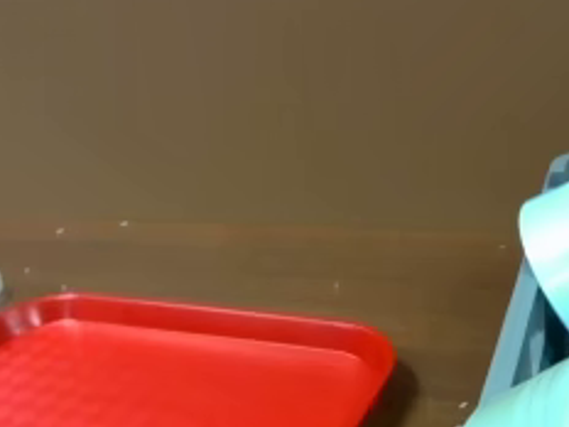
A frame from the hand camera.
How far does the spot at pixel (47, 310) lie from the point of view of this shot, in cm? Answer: 59.6
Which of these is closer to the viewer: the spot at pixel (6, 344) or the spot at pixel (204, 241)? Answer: spot at pixel (6, 344)
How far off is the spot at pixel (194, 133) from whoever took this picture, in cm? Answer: 71.0
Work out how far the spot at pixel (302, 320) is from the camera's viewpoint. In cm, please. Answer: 51.0
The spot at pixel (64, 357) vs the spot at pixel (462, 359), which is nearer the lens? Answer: spot at pixel (462, 359)
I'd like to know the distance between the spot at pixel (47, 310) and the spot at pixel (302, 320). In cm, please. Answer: 19.8
